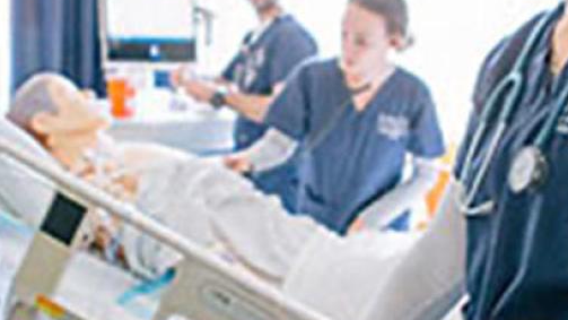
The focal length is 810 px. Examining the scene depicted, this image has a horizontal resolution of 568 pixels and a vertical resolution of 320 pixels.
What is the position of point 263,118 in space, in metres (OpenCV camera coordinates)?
(-0.07, -0.15, 2.91)

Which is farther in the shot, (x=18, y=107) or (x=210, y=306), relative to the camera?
(x=18, y=107)

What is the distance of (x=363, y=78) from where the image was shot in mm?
2605

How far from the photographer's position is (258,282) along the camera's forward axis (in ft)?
4.58

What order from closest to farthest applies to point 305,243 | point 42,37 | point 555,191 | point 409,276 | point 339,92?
point 555,191 → point 409,276 → point 305,243 → point 339,92 → point 42,37

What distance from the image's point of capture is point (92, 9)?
408 cm

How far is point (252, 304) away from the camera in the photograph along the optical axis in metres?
1.39

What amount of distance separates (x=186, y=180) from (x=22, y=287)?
31.3 inches

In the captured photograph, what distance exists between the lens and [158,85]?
4.36 metres

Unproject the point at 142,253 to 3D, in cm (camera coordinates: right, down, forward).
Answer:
(-34, 22, 197)

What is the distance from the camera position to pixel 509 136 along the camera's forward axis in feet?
2.80

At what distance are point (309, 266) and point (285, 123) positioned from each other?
904 mm

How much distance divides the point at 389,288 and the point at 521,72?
0.94 ft

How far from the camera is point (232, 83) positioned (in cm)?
357

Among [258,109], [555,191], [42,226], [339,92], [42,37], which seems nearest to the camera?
[555,191]

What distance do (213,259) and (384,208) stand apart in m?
1.31

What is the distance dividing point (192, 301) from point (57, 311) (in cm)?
22

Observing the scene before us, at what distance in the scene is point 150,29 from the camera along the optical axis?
12.1 feet

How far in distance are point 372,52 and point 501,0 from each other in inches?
87.4

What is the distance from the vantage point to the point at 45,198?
200 cm

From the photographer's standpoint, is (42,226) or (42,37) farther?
(42,37)

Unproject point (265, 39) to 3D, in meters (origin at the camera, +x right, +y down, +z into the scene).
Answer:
(-0.08, -0.50, 3.33)

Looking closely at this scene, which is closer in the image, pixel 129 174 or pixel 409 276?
pixel 409 276
